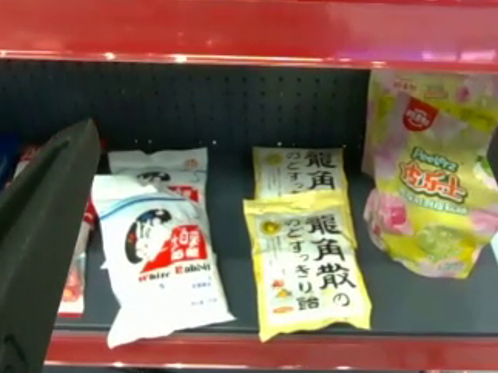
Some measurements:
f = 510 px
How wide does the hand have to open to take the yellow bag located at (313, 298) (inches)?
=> 4.1 in
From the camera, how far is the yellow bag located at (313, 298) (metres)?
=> 0.496 m
